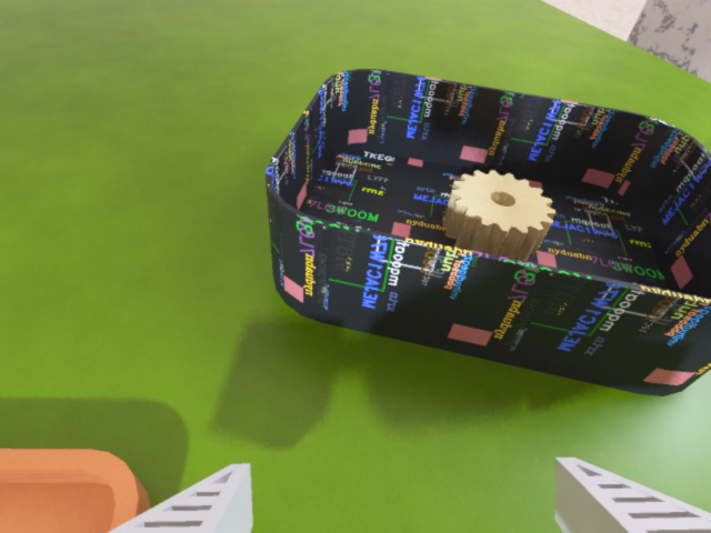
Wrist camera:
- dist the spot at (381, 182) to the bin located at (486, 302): 5.0 in
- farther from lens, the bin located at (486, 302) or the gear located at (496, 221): the gear
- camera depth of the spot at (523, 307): 6.1 in
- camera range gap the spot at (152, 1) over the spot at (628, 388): 12.2 in
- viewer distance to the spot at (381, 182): 10.4 in
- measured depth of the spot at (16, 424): 5.8 in
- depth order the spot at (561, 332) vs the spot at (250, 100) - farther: the spot at (250, 100)
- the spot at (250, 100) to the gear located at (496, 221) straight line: 8.8 in
